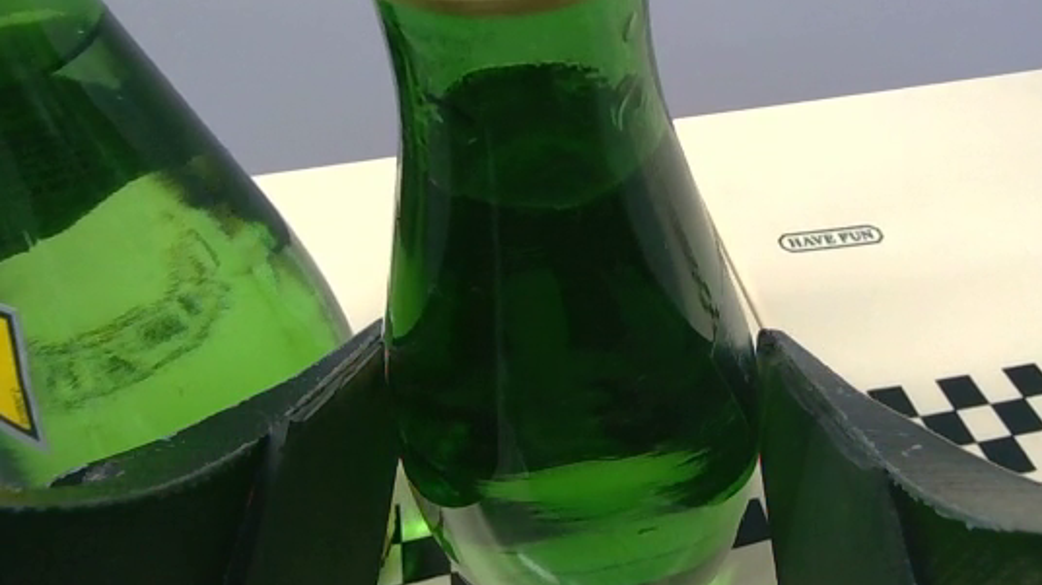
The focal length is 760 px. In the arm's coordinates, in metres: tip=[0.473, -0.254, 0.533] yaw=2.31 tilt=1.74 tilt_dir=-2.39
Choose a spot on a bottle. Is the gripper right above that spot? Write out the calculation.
Bottle: pixel (572, 366)
Spot straight below the gripper: (588, 550)
Gap right in the picture ~ -0.001 m
Gap up in the picture ~ -0.031 m (as if seen from straight overhead; perspective puts the point's pixel above the landing spot)
Picture right, in the arm's axes = (cos(yaw), sin(yaw)) = (cos(2.31), sin(2.31)) = (-0.674, 0.739)
Picture up, in the arm's axes = (-sin(yaw), cos(yaw)) = (-0.739, -0.674)
Move = gap right * picture right + gap up * picture up = -0.001 * (-0.674, 0.739) + (-0.031) * (-0.739, -0.674) = (0.024, 0.020) m
Target = tip + move = (0.473, -0.254) + (0.024, 0.020) = (0.497, -0.234) m
Distance to move = sqrt(0.024**2 + 0.020**2) = 0.031 m
Lined up (within 0.02 m)? 0.031 >= 0.02, so no
